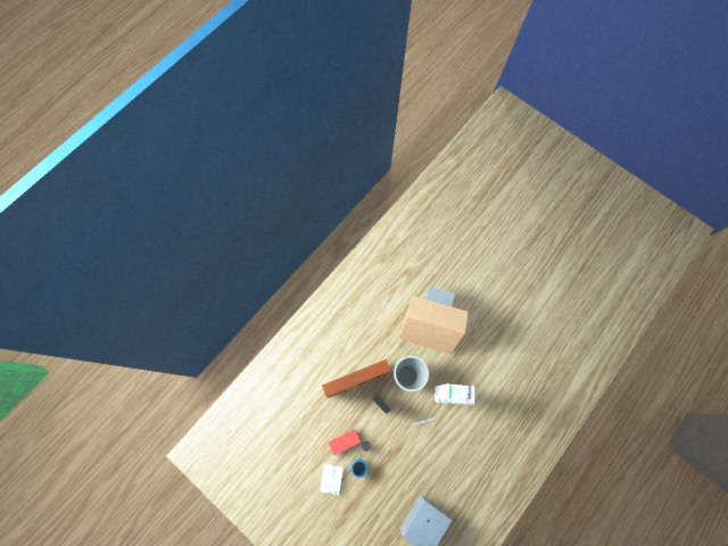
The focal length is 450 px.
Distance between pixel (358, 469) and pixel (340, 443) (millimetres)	64mm
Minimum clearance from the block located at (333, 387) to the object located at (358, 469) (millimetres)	131mm
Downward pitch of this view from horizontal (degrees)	74°
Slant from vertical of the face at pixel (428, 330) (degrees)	17°
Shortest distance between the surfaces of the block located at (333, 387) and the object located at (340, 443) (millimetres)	77mm
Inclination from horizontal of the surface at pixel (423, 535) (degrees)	0°
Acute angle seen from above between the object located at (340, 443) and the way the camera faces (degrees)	64°
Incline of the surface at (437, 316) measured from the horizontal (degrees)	17°
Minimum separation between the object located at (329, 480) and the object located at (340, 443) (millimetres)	19mm
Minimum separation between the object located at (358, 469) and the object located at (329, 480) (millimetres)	16mm
